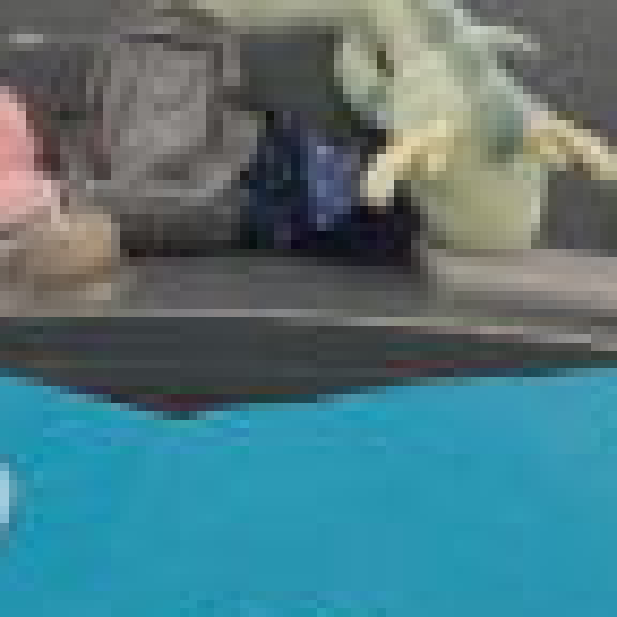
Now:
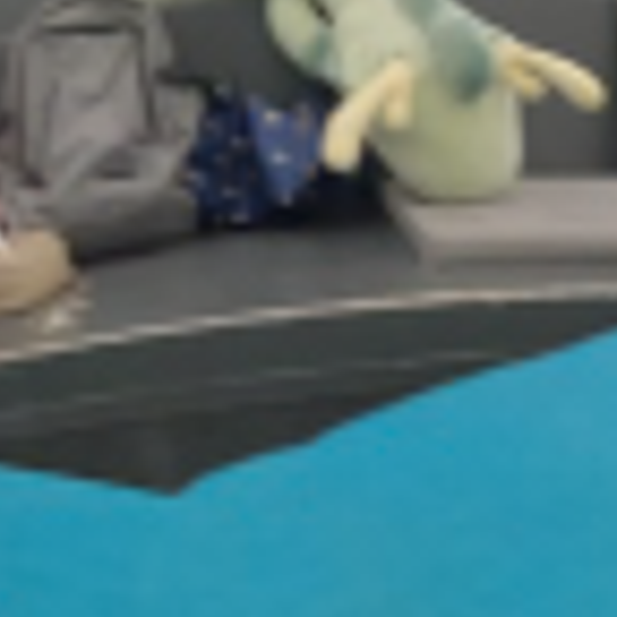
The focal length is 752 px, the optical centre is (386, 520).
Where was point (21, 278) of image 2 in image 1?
[74, 251]
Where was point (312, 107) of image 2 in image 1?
[361, 148]
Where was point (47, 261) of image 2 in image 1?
[99, 241]
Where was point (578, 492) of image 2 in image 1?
[523, 460]
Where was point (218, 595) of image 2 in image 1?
[209, 477]
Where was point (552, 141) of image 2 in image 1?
[575, 216]
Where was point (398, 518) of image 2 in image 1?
[368, 453]
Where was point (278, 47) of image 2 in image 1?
[340, 90]
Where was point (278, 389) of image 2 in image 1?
[287, 382]
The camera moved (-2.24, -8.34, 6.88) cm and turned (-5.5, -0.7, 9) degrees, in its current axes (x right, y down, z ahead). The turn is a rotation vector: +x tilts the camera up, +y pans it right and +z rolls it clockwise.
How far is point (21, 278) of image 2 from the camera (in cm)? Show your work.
Same point in image 1: (74, 251)
Lens distortion: too large to triangulate
Depth ≈ 82.4 cm
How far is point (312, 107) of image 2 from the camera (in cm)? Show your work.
Same point in image 1: (361, 148)
Lens distortion: too large to triangulate
Depth ≈ 102.6 cm
